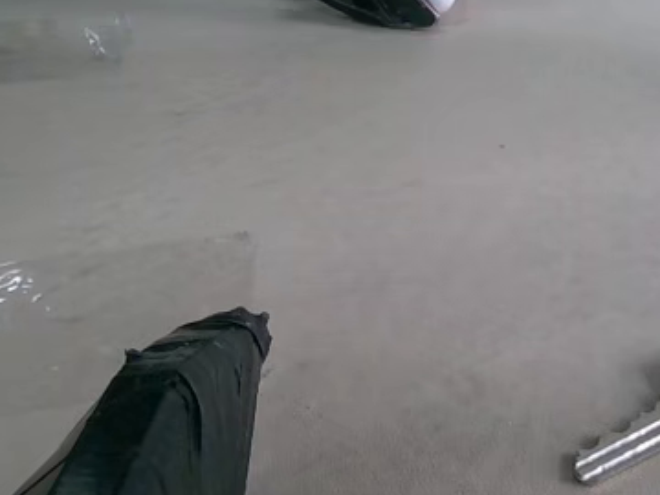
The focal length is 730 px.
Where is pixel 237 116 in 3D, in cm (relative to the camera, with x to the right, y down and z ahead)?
(-2.9, -4.3, 24.1)

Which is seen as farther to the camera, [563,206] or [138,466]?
[563,206]

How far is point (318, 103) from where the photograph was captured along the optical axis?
0.248m

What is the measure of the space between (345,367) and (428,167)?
0.085m

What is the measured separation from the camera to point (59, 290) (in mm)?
171

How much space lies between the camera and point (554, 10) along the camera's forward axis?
1.061 feet

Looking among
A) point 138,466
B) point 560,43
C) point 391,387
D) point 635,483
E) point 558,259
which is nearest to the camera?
point 138,466

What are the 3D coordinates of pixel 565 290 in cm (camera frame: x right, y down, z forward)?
(5.7, 1.0, 16.9)

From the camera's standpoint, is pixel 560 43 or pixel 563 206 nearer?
pixel 563 206

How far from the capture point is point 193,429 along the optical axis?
7.6 centimetres

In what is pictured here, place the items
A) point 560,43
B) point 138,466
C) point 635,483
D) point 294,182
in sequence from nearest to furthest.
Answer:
point 138,466 → point 635,483 → point 294,182 → point 560,43

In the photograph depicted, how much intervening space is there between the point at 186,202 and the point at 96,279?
1.43 inches

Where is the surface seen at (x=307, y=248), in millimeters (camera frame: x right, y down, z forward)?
(-5, 0, 183)

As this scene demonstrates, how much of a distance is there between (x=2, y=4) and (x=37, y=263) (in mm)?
186

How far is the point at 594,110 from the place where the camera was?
244 mm

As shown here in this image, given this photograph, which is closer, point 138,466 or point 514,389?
point 138,466

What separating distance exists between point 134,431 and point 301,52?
0.231m

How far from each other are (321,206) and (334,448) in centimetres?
8.1

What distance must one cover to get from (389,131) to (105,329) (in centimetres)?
11.3

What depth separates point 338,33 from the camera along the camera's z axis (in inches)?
11.58

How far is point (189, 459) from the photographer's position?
7.3 centimetres

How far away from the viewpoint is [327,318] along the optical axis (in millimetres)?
163

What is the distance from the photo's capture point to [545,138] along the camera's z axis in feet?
0.748
